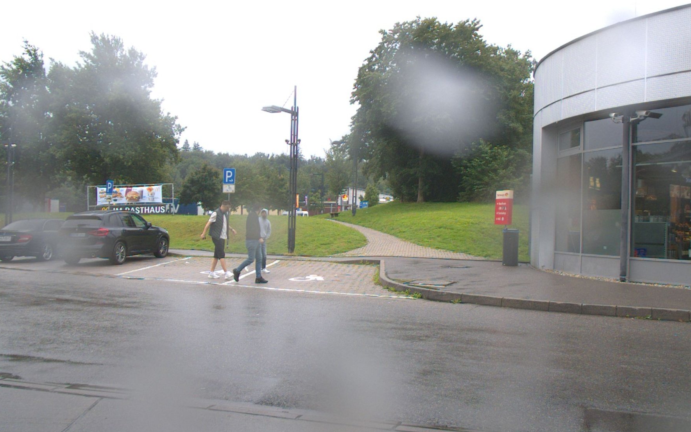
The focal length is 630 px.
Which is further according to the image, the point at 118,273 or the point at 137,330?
the point at 118,273

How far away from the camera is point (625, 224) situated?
45.2 ft

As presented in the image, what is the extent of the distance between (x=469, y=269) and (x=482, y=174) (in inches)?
1032

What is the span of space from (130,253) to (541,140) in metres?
13.2

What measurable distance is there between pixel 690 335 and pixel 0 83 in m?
58.2

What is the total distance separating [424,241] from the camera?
25.4 m

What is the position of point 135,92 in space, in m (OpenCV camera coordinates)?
(-17.29, -9.70, 51.95)

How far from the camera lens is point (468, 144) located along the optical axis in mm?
46100

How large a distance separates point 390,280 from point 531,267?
523 cm

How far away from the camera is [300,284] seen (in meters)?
14.5

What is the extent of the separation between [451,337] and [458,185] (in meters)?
41.1

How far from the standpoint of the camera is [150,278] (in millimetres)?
16070

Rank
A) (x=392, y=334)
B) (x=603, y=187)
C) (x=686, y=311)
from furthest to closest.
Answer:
(x=603, y=187)
(x=686, y=311)
(x=392, y=334)

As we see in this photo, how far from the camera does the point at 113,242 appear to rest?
19583 millimetres

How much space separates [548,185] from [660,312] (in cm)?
761

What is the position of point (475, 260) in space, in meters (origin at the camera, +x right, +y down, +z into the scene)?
(3.88, 1.26, 18.78)

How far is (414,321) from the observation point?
30.0 feet

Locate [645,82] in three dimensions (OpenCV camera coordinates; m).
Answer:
(6.37, -2.70, 13.37)

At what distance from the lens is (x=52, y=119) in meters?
51.4

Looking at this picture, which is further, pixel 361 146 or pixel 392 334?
pixel 361 146

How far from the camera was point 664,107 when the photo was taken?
13.8m

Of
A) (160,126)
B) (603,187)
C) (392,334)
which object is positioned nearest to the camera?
(392,334)
